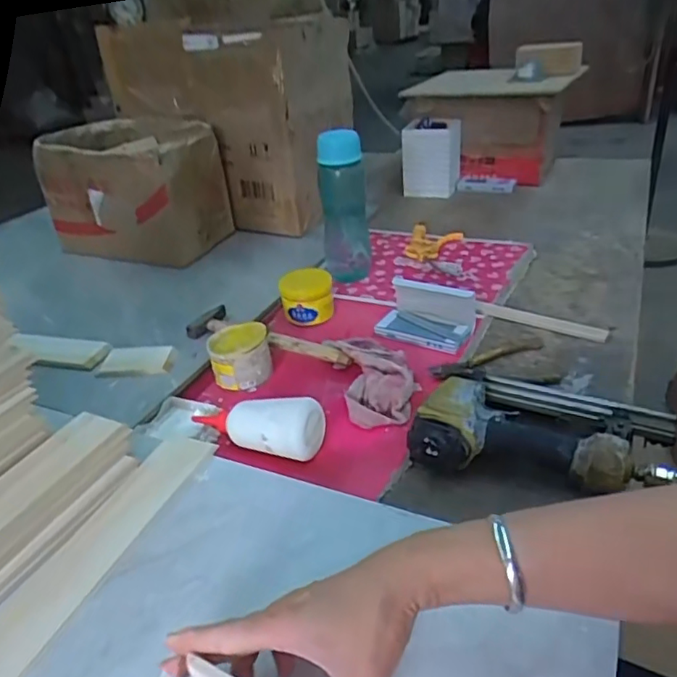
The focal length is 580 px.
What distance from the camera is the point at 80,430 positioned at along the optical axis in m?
0.582

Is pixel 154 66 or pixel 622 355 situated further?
pixel 154 66

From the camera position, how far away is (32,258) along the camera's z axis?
1.157m

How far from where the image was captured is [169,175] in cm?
101.0

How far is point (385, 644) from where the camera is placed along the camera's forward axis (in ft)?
1.075

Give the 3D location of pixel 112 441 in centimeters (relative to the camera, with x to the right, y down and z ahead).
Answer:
(-23.1, 10.6, 58.9)

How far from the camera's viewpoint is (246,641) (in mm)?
347

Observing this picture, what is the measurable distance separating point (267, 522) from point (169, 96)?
0.987 metres

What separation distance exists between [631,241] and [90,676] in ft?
3.198

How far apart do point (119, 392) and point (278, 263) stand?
0.414 metres

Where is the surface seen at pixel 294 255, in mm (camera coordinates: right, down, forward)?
(-84, -158, 1107)

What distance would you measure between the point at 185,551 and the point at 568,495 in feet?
1.134

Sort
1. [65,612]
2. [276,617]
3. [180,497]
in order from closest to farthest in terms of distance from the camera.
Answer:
[276,617], [65,612], [180,497]

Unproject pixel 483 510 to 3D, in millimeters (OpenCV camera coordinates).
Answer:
(138, 164, 547)

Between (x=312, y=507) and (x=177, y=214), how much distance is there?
699mm

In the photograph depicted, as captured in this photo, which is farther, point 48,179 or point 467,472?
point 48,179

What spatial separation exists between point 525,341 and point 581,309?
113 mm

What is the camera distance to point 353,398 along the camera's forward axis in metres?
0.669

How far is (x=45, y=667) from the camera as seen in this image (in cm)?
42.6

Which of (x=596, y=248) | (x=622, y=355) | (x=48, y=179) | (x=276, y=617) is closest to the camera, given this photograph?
(x=276, y=617)

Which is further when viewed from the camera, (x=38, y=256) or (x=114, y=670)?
(x=38, y=256)

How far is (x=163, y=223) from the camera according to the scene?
1063 millimetres

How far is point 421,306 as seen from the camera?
841mm
